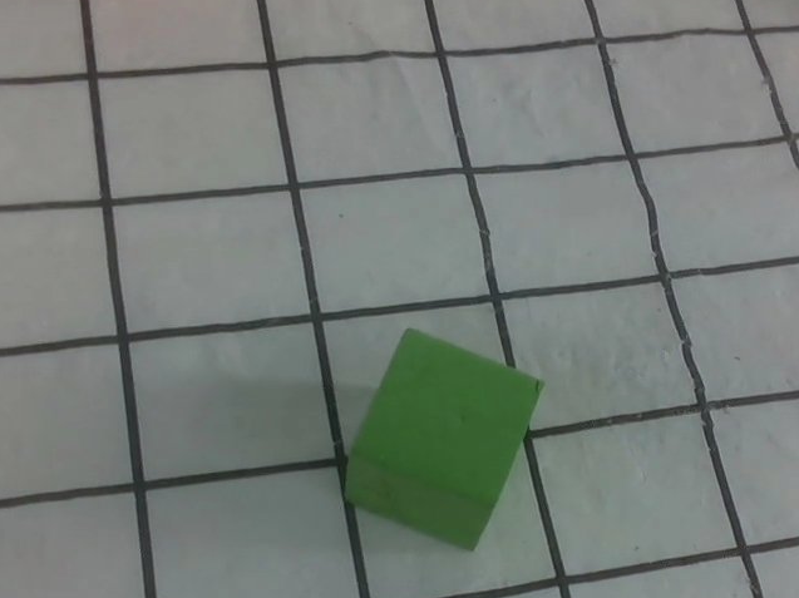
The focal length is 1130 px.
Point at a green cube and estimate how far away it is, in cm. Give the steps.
Position in the image: (444, 440)
Endpoints: (403, 525), (473, 353)
Size in pixels = √((473 − 403)² + (525 − 353)²) = 186 px
Actual size ≈ 4.5 cm
Distance = focal length × actual size / size in pixels = 1130 × 4.5 / 186 = 27.3 cm
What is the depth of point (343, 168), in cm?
31.3
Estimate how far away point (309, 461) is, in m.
0.281
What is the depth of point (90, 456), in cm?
27.4
